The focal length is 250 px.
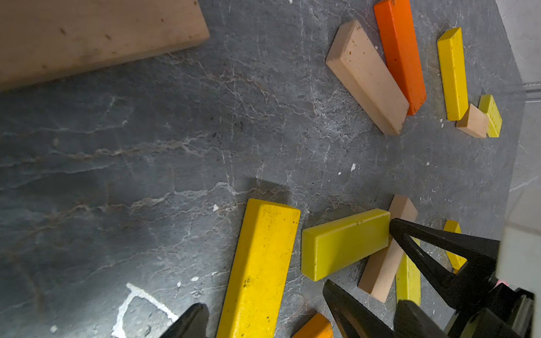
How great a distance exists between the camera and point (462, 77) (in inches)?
10.28

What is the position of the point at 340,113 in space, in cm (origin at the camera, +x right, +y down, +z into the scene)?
(5.1, -3.7, 17.6)

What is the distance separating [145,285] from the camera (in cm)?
11.7

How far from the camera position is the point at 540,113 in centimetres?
55.1

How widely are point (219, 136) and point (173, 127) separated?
0.021 meters

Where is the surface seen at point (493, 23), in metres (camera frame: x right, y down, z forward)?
(0.337, -0.206, 0.346)

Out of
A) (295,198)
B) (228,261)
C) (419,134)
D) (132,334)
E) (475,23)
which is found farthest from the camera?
(475,23)

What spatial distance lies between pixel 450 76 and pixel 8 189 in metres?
0.338

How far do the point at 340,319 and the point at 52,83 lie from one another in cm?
17.3

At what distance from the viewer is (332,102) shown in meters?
0.170

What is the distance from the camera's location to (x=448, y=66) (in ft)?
0.821

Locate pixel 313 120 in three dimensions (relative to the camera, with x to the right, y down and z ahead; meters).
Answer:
(0.029, -0.029, 0.162)

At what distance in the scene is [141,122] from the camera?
11.1 centimetres

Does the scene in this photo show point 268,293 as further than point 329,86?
No

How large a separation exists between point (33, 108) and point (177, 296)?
88 mm

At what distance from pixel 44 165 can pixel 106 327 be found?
6.4 centimetres

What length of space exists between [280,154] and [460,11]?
299 mm

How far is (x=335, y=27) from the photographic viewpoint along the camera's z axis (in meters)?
0.166

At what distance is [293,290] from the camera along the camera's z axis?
0.166 metres

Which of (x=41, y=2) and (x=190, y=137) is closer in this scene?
(x=41, y=2)

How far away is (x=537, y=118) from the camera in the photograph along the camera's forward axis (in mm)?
555

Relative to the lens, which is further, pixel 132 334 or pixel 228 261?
pixel 228 261

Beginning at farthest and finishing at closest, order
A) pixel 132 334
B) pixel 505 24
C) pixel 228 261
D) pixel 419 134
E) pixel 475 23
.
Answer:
1. pixel 505 24
2. pixel 475 23
3. pixel 419 134
4. pixel 228 261
5. pixel 132 334
